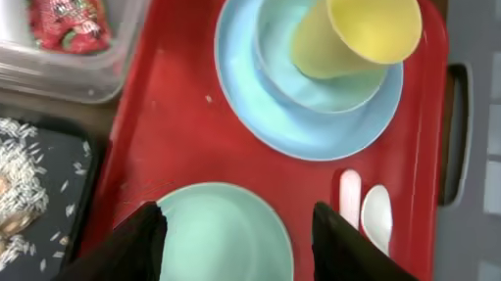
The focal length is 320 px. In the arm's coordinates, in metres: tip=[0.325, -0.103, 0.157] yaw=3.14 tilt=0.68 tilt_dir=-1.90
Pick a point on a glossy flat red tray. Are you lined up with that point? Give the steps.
Glossy flat red tray: pixel (171, 125)
Spot straight below the gripper: (187, 186)
Error right in the image ≈ -0.011 m
Error up in the image ≈ 0.047 m
Image right, in the arm's axes = (cos(yaw), sin(yaw)) = (cos(3.14), sin(3.14)) = (-1.000, 0.002)
Image up, in the arm's axes = (-sin(yaw), cos(yaw)) = (-0.002, -1.000)
Move = error right × image right + error up × image up = -0.011 × (-1.000, 0.002) + 0.047 × (-0.002, -1.000) = (0.011, -0.047) m
Target = tip + move = (0.325, -0.103) + (0.011, -0.047) = (0.336, -0.150) m
Length of the move = √(0.011² + (-0.047)²) = 0.048 m
Lined up (within 0.02 m)? 0.048 ≥ 0.02, so no
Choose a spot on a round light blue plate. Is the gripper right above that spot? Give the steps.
Round light blue plate: pixel (248, 115)
Spot straight below the gripper: (187, 186)
Error right in the image ≈ 0.052 m
Error up in the image ≈ 0.057 m
Image right, in the arm's axes = (cos(yaw), sin(yaw)) = (cos(3.14), sin(3.14)) = (-1.000, 0.002)
Image up, in the arm's axes = (-sin(yaw), cos(yaw)) = (-0.002, -1.000)
Move = error right × image right + error up × image up = 0.052 × (-1.000, 0.002) + 0.057 × (-0.002, -1.000) = (-0.052, -0.057) m
Target = tip + move = (0.325, -0.103) + (-0.052, -0.057) = (0.273, -0.160) m
Length of the move = √((-0.052)² + (-0.057)²) = 0.077 m
Lined up (within 0.02 m)? 0.077 ≥ 0.02, so no
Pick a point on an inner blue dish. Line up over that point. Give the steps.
Inner blue dish: pixel (277, 26)
Spot straight below the gripper: (187, 186)
Error right in the image ≈ 0.077 m
Error up in the image ≈ 0.137 m
Image right, in the arm's axes = (cos(yaw), sin(yaw)) = (cos(3.14), sin(3.14)) = (-1.000, 0.002)
Image up, in the arm's axes = (-sin(yaw), cos(yaw)) = (-0.002, -1.000)
Move = error right × image right + error up × image up = 0.077 × (-1.000, 0.002) + 0.137 × (-0.002, -1.000) = (-0.077, -0.137) m
Target = tip + move = (0.325, -0.103) + (-0.077, -0.137) = (0.248, -0.240) m
Length of the move = √((-0.077)² + (-0.137)²) = 0.157 m
Lined up to begin with (within 0.02 m)? 0.157 ≥ 0.02, so no
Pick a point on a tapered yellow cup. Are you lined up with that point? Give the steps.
Tapered yellow cup: pixel (361, 22)
Spot straight below the gripper: (187, 186)
Error right in the image ≈ 0.131 m
Error up in the image ≈ 0.129 m
Image right, in the arm's axes = (cos(yaw), sin(yaw)) = (cos(3.14), sin(3.14)) = (-1.000, 0.002)
Image up, in the arm's axes = (-sin(yaw), cos(yaw)) = (-0.002, -1.000)
Move = error right × image right + error up × image up = 0.131 × (-1.000, 0.002) + 0.129 × (-0.002, -1.000) = (-0.131, -0.129) m
Target = tip + move = (0.325, -0.103) + (-0.131, -0.129) = (0.194, -0.232) m
Length of the move = √((-0.131)² + (-0.129)²) = 0.184 m
Lined up (within 0.02 m)? 0.184 ≥ 0.02, so no
